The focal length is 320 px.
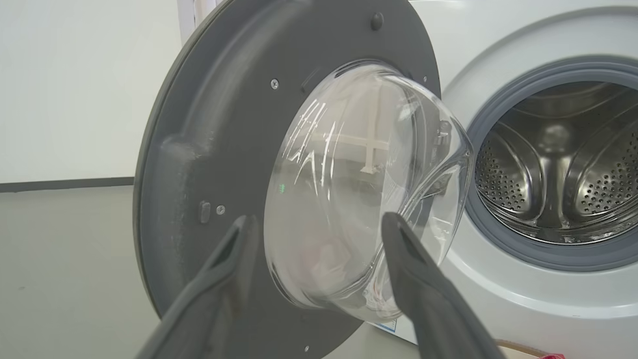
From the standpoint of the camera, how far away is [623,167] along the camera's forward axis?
2.124 feet

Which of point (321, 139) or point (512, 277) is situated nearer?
point (321, 139)

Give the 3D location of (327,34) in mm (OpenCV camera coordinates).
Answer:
(8, -123, 269)

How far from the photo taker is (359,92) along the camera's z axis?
0.30 metres

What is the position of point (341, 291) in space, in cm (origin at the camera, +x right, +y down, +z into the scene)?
(2.2, 10.6, 30.3)

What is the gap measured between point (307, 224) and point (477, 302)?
0.48m

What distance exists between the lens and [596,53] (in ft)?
1.35

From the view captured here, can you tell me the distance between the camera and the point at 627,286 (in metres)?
0.48

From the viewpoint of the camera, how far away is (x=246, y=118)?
0.23 metres

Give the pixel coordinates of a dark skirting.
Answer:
(13, 186)

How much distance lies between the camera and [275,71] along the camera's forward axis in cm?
24.1

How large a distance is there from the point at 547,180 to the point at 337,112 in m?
0.76

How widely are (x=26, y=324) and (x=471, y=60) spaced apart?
3.662 ft

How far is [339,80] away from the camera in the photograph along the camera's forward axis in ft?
0.96

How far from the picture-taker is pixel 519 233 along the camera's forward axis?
557mm

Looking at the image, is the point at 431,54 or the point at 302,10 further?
the point at 431,54

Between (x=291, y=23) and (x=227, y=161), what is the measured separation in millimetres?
116

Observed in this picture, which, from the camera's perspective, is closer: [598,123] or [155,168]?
[155,168]
